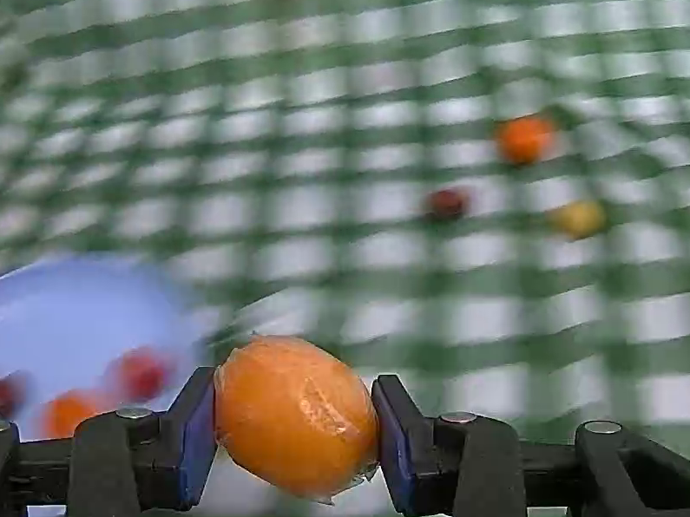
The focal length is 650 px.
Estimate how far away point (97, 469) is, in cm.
7.8
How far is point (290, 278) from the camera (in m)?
0.405
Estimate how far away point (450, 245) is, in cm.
40.7
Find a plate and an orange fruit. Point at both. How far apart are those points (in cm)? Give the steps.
Plate: at (44, 323), depth ≈ 39.0 cm
Orange fruit: at (296, 415), depth ≈ 11.9 cm
Gap in the image plane ≈ 16.4 cm
Depth gap = 39.0 - 11.9 = 27.1 cm
Straight-line distance = sqrt(gap in the image plane^2 + depth gap^2) = sqrt(16.4^2 + 27.1^2) = 31.7 cm
